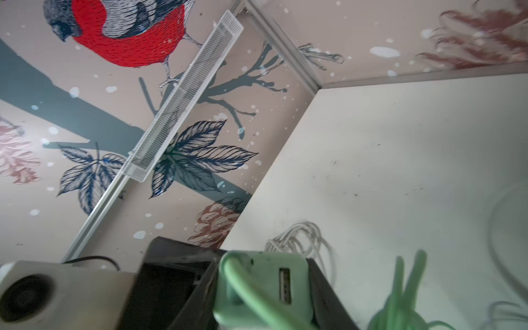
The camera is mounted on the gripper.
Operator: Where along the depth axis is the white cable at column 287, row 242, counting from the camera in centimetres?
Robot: I'd say 43.5 cm.
